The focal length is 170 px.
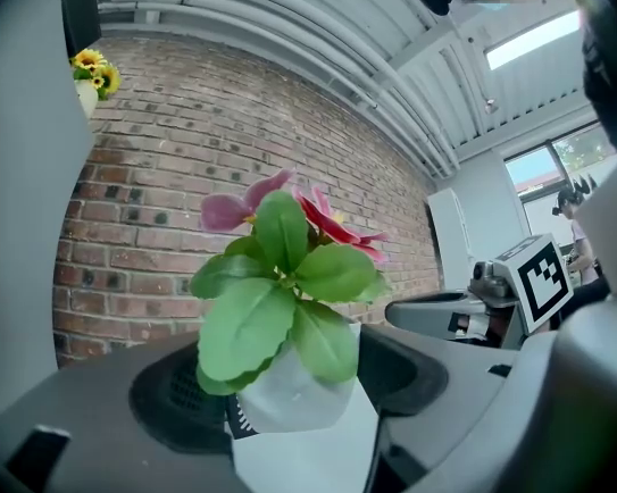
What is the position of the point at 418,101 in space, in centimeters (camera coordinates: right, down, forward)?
(101.6, -129.8, 111.8)

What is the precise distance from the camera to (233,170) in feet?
1.73

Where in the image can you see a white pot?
[299, 392]

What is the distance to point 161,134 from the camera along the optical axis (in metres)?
0.39

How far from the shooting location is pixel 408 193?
1.45 metres

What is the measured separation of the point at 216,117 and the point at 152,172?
33.8 cm

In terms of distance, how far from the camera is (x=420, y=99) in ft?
4.27

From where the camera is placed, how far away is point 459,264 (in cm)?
133.0

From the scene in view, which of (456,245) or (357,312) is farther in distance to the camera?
(456,245)

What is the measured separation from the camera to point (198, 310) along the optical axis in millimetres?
390

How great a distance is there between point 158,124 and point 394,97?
1.76 metres

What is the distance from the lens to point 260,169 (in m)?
0.59

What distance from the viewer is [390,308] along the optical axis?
0.587 feet

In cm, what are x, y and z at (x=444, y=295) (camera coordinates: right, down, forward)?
(16.0, 5.9, 17.0)

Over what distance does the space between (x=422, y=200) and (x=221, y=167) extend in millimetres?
1974

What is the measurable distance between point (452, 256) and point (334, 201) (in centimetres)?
144.0

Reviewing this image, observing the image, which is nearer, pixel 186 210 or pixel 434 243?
pixel 186 210

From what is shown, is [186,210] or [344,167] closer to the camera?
[186,210]
